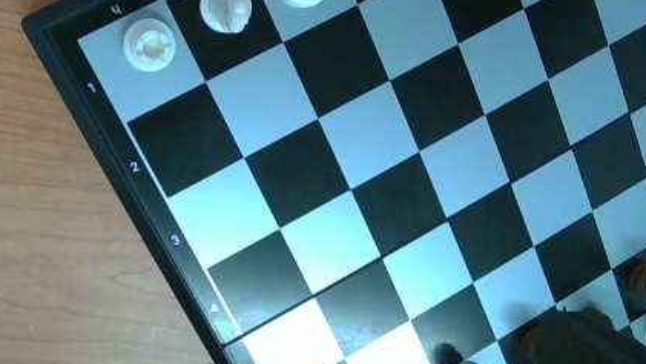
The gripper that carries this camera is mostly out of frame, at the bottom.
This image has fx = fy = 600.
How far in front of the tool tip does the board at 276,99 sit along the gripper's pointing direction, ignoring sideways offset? The forward offset of the board at 276,99 from the gripper's fingertips along the approach axis is 13.4cm.
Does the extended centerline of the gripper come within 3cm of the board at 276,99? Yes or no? yes
